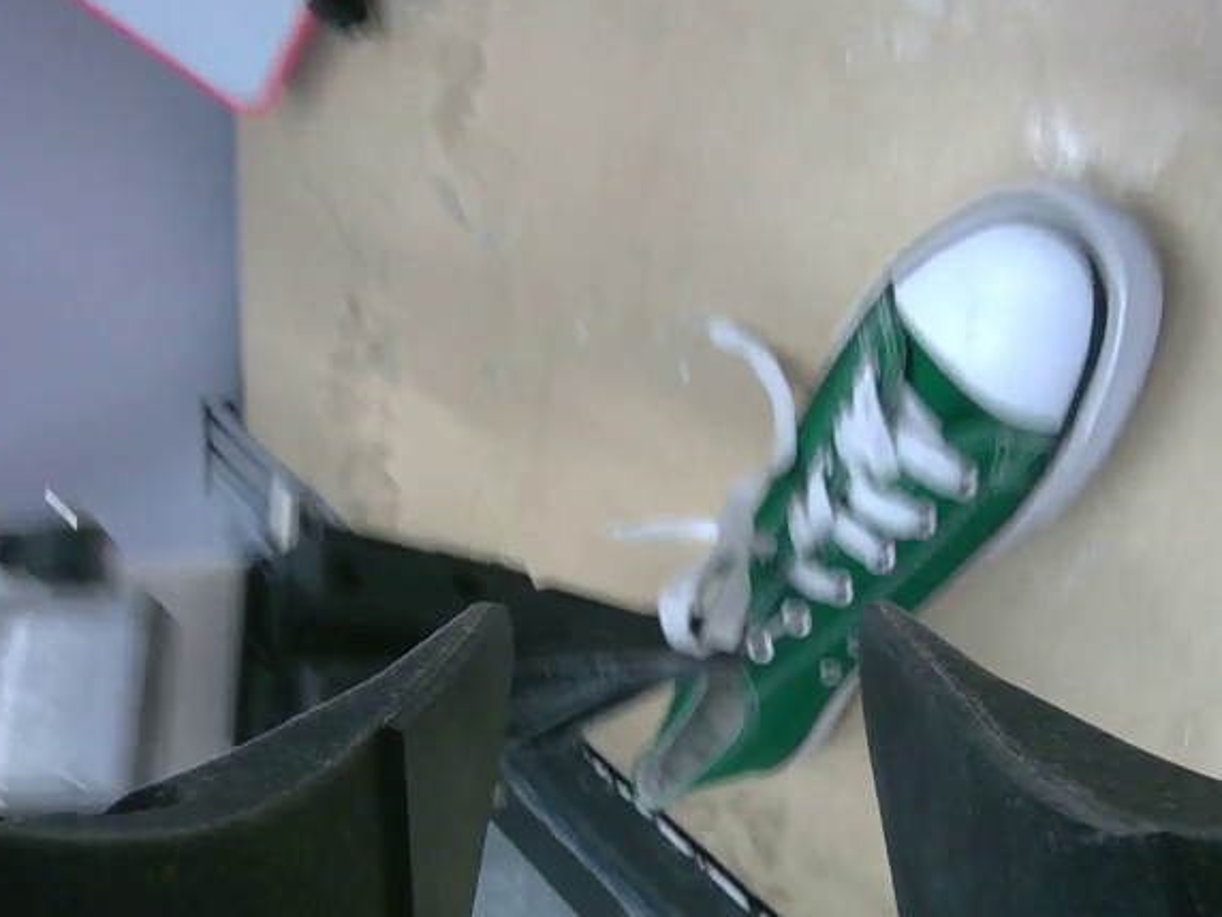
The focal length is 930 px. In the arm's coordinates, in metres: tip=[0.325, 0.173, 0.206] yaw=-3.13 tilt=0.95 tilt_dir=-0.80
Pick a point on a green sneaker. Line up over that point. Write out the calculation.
Green sneaker: pixel (949, 441)
Going straight down, the gripper lands at: (1131, 450)
Gap right in the picture ≈ -0.038 m
Gap up in the picture ≈ 0.004 m
Picture right, in the arm's axes = (cos(yaw), sin(yaw)) = (cos(-3.13), sin(-3.13)) = (-1.000, -0.012)
Picture up, in the arm's axes = (-sin(yaw), cos(yaw)) = (0.012, -1.000)
Move = gap right × picture right + gap up × picture up = -0.038 × (-1.000, -0.012) + 0.004 × (0.012, -1.000) = (0.038, -0.004) m
Goal = tip + move = (0.325, 0.173) + (0.038, -0.004) = (0.363, 0.169) m
Length of the move = √(0.038² + (-0.004)²) = 0.038 m
Lined up before the move (within 0.02 m)? 0.038 ≥ 0.02, so no
